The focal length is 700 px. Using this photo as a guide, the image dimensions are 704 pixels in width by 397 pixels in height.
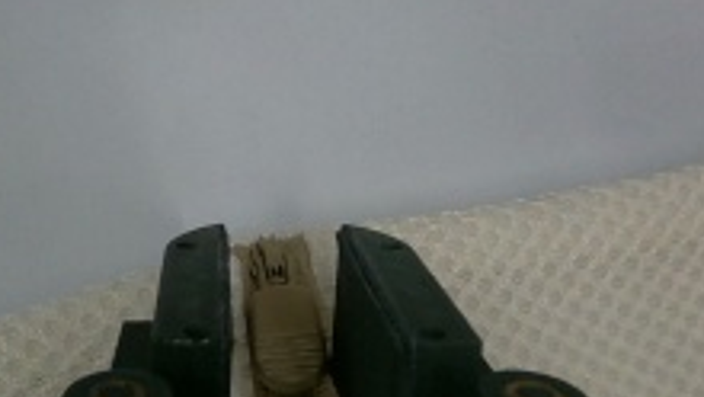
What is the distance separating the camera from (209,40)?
0.14 m

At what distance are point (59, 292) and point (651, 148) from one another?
0.12 metres

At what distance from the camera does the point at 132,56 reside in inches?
5.18

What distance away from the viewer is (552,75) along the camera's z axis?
14.6 cm

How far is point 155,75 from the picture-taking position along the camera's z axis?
131 mm

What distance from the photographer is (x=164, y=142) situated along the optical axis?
5.06 inches

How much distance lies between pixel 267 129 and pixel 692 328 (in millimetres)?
84

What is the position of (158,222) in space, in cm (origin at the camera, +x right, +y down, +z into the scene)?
(-3.6, 0.4, 12.5)

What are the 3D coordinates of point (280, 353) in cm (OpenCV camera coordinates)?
(-1.0, 2.1, 9.1)

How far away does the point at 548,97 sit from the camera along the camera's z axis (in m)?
0.14

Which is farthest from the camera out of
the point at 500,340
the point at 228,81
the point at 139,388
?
the point at 228,81

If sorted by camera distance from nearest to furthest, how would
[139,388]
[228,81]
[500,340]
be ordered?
[139,388], [500,340], [228,81]

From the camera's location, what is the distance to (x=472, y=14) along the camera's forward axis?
0.15m

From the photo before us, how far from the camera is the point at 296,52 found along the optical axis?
138 millimetres

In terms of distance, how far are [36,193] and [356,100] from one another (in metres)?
0.06

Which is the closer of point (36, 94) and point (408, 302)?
point (408, 302)

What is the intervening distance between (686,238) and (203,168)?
0.09 metres

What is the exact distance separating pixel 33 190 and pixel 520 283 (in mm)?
91

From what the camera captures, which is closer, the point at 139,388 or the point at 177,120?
the point at 139,388

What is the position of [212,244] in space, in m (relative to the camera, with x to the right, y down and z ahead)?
(-0.018, 0.006, 0.090)

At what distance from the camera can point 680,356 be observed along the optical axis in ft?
0.44

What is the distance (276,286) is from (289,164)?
0.137 feet

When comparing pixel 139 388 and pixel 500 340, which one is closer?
pixel 139 388
